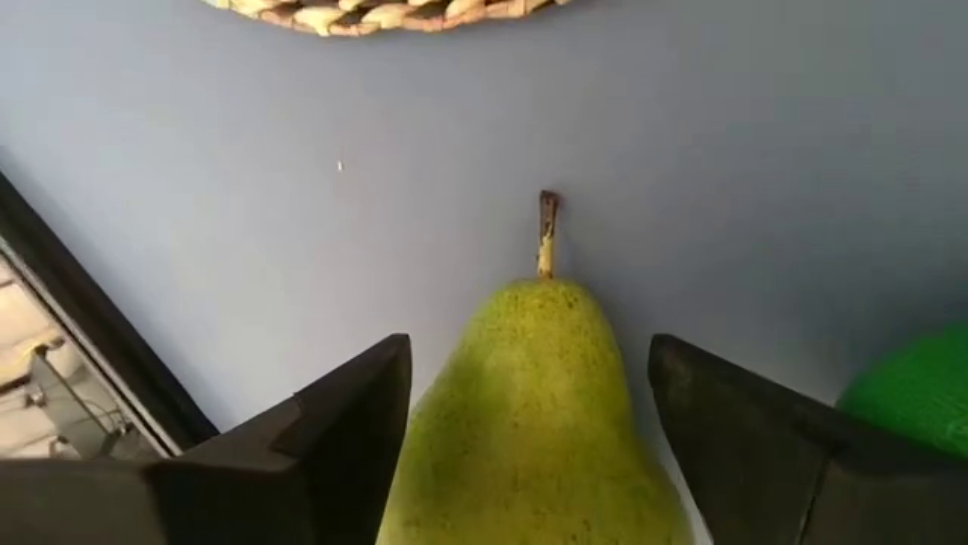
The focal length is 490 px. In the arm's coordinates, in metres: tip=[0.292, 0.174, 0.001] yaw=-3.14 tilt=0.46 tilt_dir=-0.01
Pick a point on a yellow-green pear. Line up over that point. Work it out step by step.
Yellow-green pear: pixel (539, 409)
Spot straight below the gripper: (533, 362)
Gap right in the picture ≈ 0.010 m
Gap up in the picture ≈ 0.004 m
Picture right, in the arm's axes = (cos(yaw), sin(yaw)) = (cos(-3.14), sin(-3.14)) = (-1.000, -0.002)
Picture up, in the arm's axes = (-sin(yaw), cos(yaw)) = (0.002, -1.000)
Move = gap right × picture right + gap up × picture up = 0.010 × (-1.000, -0.002) + 0.004 × (0.002, -1.000) = (-0.010, -0.004) m
Target = tip + move = (0.292, 0.174) + (-0.010, -0.004) = (0.282, 0.170) m
Distance to move = √((-0.010)² + (-0.004)²) = 0.011 m
Lined up already (within 0.02 m)? 0.011 < 0.02, so yes
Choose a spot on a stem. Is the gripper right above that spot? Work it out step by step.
Stem: pixel (546, 227)
Spot straight below the gripper: (533, 362)
Gap right in the picture ≈ -0.001 m
Gap up in the picture ≈ 0.029 m
Picture right, in the arm's axes = (cos(yaw), sin(yaw)) = (cos(-3.14), sin(-3.14)) = (-1.000, -0.002)
Picture up, in the arm's axes = (-sin(yaw), cos(yaw)) = (0.002, -1.000)
Move = gap right × picture right + gap up × picture up = -0.001 × (-1.000, -0.002) + 0.029 × (0.002, -1.000) = (0.001, -0.029) m
Target = tip + move = (0.292, 0.174) + (0.001, -0.029) = (0.293, 0.145) m
Distance to move = √(0.001² + (-0.029)²) = 0.029 m
Lined up (within 0.02 m)? 0.029 ≥ 0.02, so no
